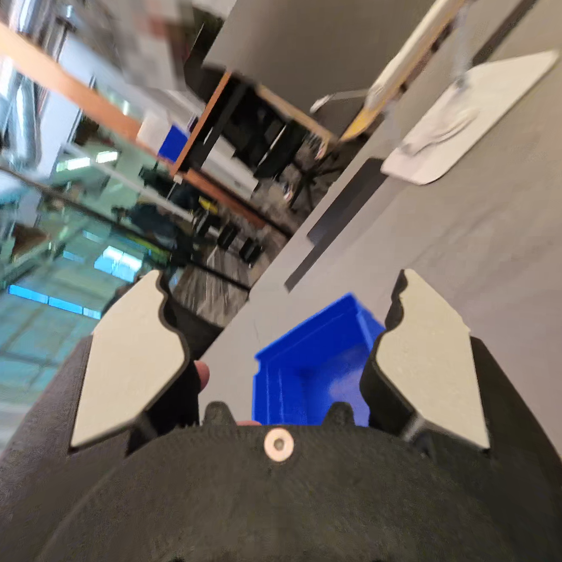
Is the spot at (543,200) nearer the camera than the spot at (364,152) is?
Answer:
Yes
Is the spot at (125,212) located more distant from the camera compared to the spot at (296,85)?
Answer:
Yes
Can you tell how far the spot at (283,419) is from the camera in centimetres? Round it. Leave out the unit.
Answer:
36
Please report the distance between the lens and the spot at (431,200). I need it in centimetres. Round it. Leave out the unit.
Answer:
39
